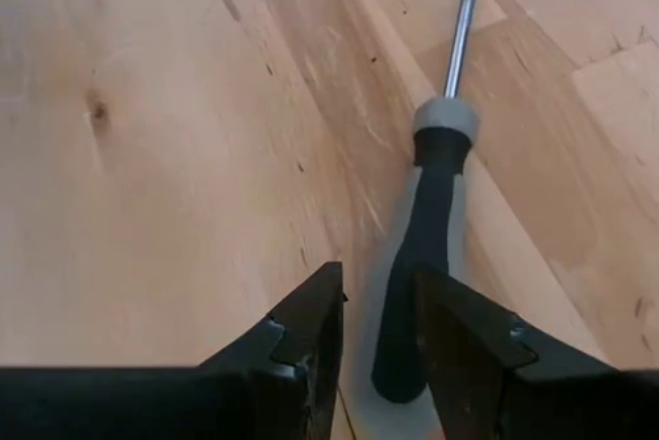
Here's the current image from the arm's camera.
Do I correct left or right to get aligned with the dark-handled screwdriver @ (424, 229)?
Right.

What's the distance to the dark-handled screwdriver @ (424, 229) from the camera position?
About 13.3 cm.

In the camera on the hand, the dark-handled screwdriver @ (424, 229) is how much up or down from the gripper center line?
0.3 cm up.

